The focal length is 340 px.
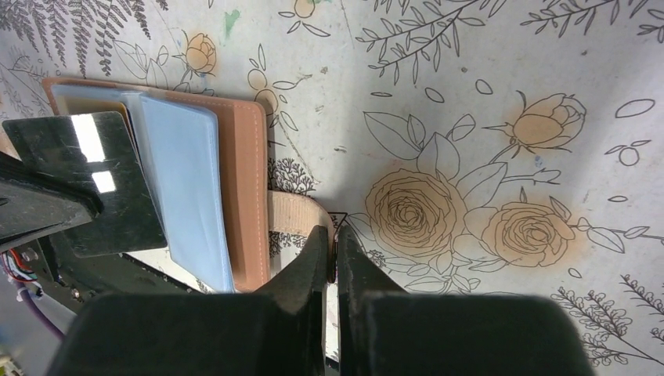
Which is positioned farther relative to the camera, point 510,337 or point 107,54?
point 107,54

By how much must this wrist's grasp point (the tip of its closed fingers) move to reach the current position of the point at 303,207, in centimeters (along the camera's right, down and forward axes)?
(-1.4, -1.1, 0.7)

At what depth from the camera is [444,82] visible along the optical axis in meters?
0.11

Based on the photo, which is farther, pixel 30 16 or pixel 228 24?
pixel 30 16

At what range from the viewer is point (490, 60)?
0.10 m

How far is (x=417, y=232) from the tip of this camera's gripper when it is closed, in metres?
0.04

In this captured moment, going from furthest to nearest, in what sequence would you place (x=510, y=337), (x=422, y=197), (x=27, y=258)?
(x=27, y=258), (x=422, y=197), (x=510, y=337)

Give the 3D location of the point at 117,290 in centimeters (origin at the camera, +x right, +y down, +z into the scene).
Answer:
(-18.8, 8.5, 28.9)

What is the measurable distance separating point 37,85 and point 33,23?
0.04m

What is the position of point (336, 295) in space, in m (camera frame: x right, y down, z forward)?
(0.000, 0.023, 0.075)

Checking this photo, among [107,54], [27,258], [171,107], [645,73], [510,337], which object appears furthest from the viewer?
[27,258]

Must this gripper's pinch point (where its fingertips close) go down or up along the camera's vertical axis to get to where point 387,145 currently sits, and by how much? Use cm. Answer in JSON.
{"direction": "up", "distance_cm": 3.6}

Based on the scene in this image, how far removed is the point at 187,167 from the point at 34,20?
0.466 feet

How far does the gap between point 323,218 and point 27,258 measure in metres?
0.35

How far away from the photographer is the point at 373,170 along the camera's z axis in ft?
0.45

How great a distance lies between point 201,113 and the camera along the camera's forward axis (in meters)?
0.14

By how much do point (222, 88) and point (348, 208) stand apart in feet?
0.26

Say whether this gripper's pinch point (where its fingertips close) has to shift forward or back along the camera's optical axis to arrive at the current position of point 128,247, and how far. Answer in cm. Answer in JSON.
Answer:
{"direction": "forward", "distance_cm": 5.2}

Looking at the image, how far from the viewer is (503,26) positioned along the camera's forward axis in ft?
0.32

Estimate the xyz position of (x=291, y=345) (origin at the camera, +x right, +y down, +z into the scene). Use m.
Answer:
(-0.006, 0.021, 0.047)

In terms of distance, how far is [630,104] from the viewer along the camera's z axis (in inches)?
3.65

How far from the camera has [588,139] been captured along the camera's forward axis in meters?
0.10

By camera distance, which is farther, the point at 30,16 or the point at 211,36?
the point at 30,16

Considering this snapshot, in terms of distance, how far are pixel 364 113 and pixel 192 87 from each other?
0.291ft

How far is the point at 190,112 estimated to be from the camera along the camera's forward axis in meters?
0.14

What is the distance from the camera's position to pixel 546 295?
12.4 cm

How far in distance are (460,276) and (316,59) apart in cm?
10.3
